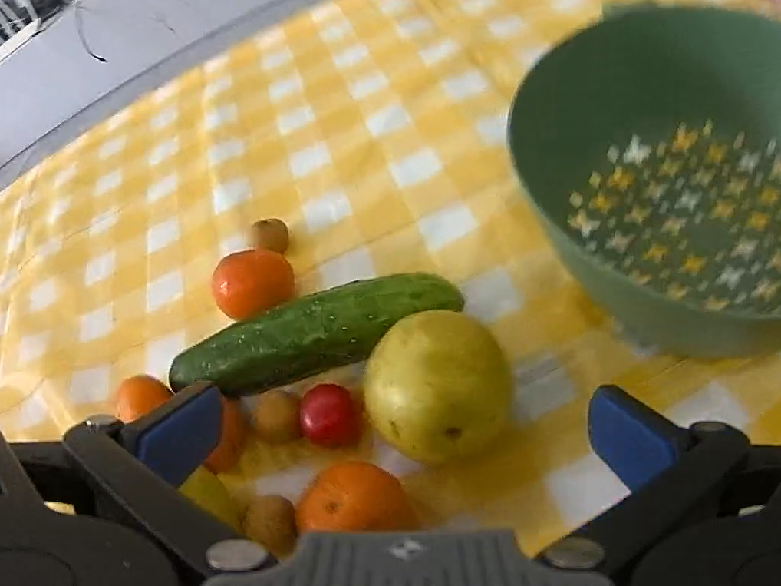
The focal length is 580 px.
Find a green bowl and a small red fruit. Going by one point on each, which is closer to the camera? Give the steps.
Green bowl: at (652, 69), depth: about 27.6 cm
Small red fruit: at (328, 408), depth: about 24.8 cm
Comparison: 24.8 < 27.6
Closer: small red fruit
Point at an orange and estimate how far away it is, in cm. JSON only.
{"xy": [354, 495], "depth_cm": 20.6}
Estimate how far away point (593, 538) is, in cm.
5.9
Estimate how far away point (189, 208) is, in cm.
40.2
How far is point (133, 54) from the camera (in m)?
1.52
